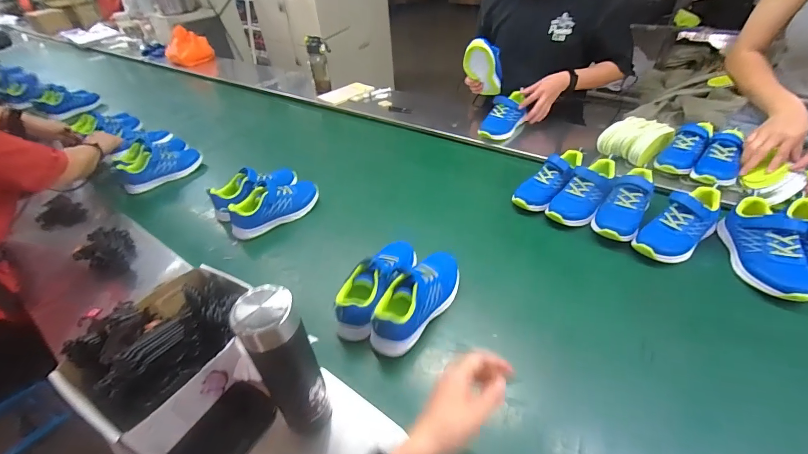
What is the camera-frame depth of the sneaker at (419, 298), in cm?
62.4
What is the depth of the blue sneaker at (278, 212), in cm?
85.6
